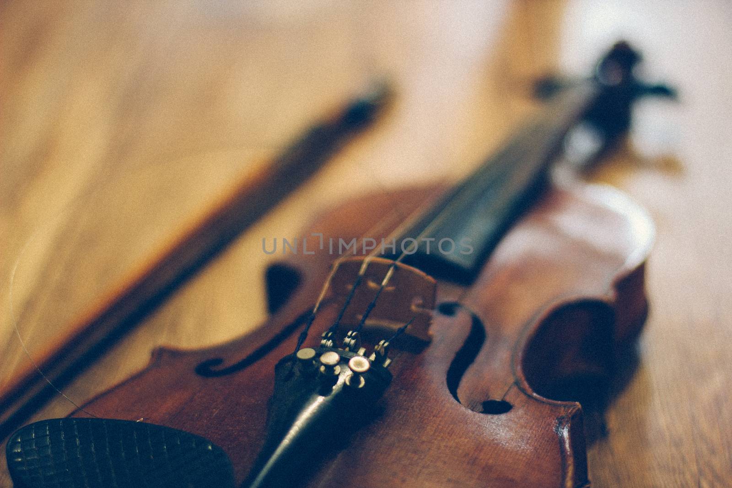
### I need to know which is nearer the camera, the f-hole at pixel (464, 351) or the violin neck at pixel (494, 193).
the f-hole

### distance the violin neck at pixel (494, 193) and the point at (678, 245)
136 millimetres

### What's the depth to the violin bridge at pixel (391, 297)?
349 millimetres

### dist the violin bridge at pixel (391, 297) to the f-hole at pixel (464, 351)?
35 millimetres

